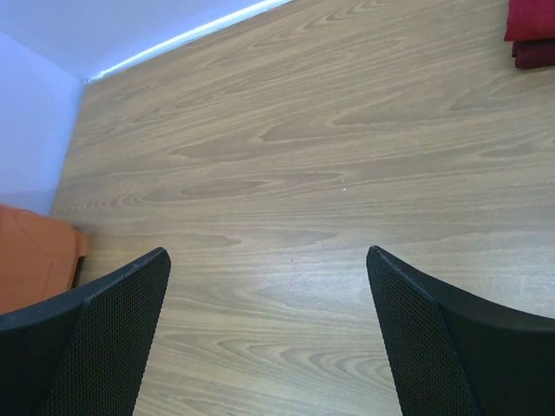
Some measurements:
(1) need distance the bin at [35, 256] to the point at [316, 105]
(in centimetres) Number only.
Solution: 49.4
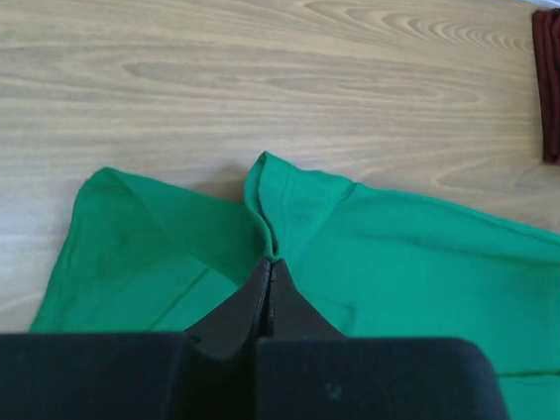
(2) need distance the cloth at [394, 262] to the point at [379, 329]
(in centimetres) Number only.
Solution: 6.9
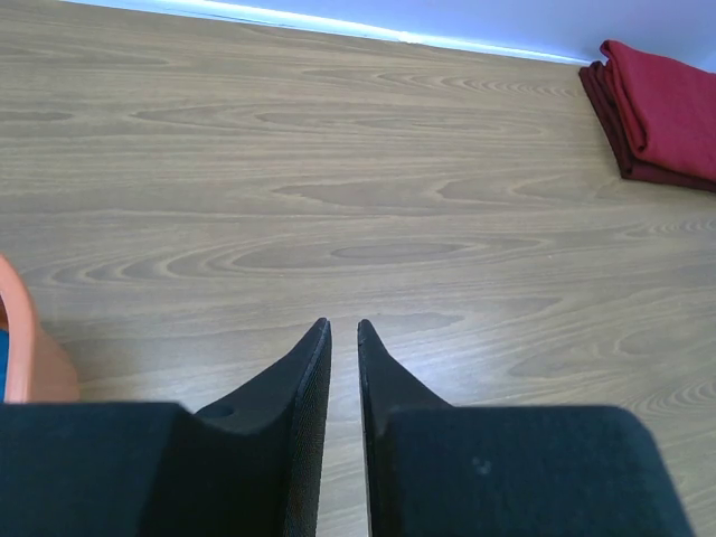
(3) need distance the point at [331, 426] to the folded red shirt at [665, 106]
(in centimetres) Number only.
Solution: 63.1
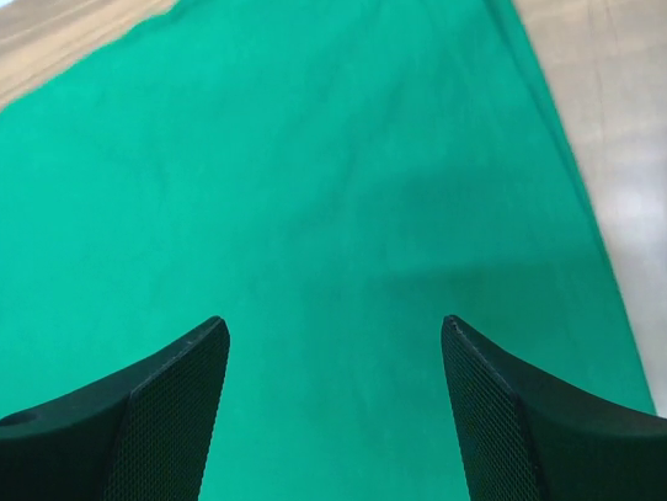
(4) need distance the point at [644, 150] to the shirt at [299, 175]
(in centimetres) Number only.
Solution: 13.9
